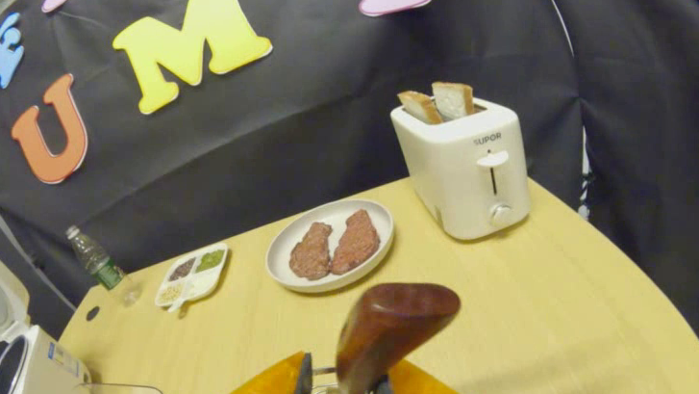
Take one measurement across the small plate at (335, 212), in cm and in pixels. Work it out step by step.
Physical size ~ 20.5 cm
Opposite edges: (267, 271), (393, 222)
Size in pixels = sqrt((393 - 267)**2 + (271 - 222)**2) = 135 px
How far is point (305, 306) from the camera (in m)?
0.388
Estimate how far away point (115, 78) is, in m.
0.513
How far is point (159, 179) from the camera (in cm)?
65.6
